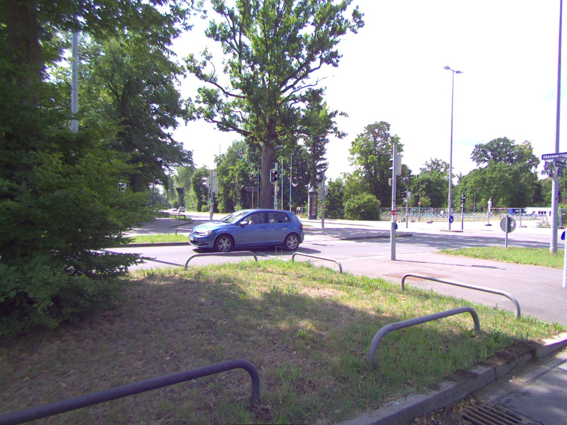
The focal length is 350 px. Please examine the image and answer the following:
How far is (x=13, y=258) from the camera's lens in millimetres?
3262

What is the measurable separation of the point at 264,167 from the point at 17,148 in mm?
21003

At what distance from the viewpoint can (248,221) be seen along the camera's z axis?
39.3 feet

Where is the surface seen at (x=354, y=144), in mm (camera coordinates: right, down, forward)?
(16189, -14918, 80770)

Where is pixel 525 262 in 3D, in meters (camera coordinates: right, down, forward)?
(6.79, 1.35, 10.09)

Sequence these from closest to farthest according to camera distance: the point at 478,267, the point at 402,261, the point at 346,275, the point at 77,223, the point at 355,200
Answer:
the point at 77,223 → the point at 346,275 → the point at 478,267 → the point at 402,261 → the point at 355,200

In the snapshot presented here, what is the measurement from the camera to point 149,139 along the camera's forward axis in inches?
1213

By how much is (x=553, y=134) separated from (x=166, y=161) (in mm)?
26381

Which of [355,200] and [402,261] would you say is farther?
[355,200]

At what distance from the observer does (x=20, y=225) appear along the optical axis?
3344 millimetres

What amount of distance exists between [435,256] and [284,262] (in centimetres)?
555

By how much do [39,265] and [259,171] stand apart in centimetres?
2160

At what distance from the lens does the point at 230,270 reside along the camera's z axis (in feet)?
23.7

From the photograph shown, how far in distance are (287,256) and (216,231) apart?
315 cm

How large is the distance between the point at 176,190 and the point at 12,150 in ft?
98.3

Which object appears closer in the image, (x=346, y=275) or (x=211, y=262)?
(x=346, y=275)

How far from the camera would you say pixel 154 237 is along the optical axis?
43.4 ft

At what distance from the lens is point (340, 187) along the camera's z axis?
193ft

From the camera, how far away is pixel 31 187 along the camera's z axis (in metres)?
3.17

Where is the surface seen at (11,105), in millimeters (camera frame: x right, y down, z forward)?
(-2808, -1058, 3486)

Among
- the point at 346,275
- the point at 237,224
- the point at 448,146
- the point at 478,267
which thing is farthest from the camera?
the point at 448,146

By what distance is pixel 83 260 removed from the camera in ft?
12.6

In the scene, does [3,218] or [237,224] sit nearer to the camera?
[3,218]
